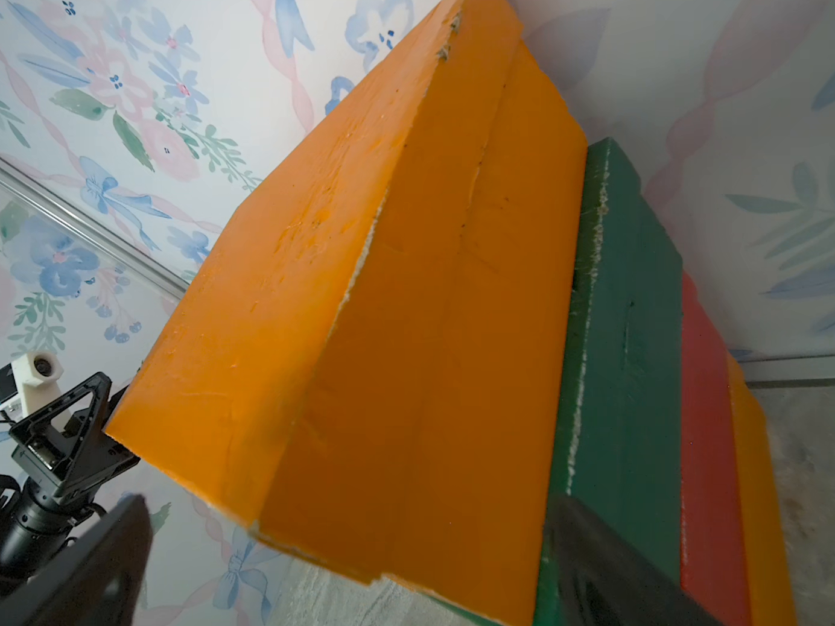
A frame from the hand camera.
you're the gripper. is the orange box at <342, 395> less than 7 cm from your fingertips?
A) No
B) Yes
B
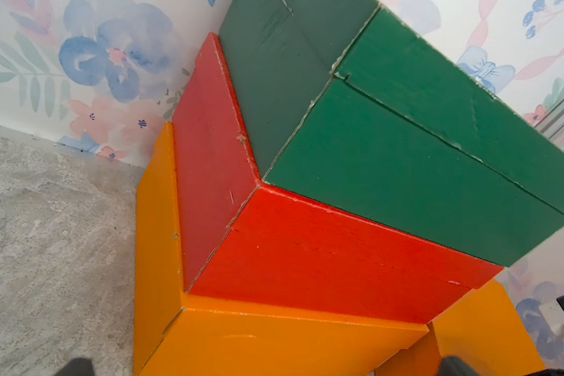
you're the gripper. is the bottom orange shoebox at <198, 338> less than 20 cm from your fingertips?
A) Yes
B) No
B
